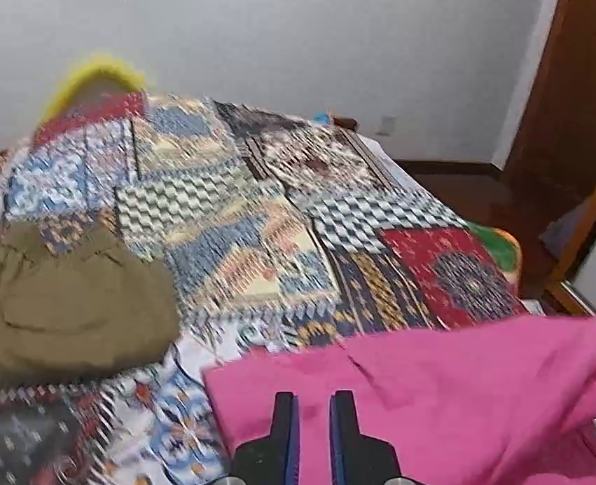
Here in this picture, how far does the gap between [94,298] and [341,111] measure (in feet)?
5.304

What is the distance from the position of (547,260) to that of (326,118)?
4.006 ft

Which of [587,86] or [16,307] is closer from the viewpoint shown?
[16,307]

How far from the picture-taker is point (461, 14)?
1717 millimetres

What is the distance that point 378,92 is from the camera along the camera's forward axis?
1837mm

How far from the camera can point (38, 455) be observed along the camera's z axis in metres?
0.225

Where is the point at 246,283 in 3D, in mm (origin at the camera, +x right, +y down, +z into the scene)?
(-48, 37, 393)

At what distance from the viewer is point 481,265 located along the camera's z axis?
514mm

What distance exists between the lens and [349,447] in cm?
8.7

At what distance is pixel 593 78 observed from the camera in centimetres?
162.1

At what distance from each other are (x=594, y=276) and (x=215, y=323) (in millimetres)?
1404

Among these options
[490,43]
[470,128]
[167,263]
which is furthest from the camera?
[470,128]

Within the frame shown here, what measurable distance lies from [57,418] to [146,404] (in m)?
0.077

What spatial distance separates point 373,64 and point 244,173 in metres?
1.372

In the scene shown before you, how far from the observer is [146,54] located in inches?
53.59

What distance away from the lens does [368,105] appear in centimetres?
186.1

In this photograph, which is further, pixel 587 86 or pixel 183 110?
pixel 587 86

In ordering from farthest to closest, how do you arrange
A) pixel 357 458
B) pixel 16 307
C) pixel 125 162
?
pixel 125 162 → pixel 16 307 → pixel 357 458

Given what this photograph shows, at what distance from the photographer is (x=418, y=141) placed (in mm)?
2091

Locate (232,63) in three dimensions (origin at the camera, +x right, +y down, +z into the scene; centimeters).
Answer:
(-24.7, -68.0, 151.9)

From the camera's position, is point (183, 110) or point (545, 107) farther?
point (545, 107)

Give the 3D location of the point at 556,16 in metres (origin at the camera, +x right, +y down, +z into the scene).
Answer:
(1.319, -1.243, 1.739)

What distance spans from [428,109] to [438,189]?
403mm
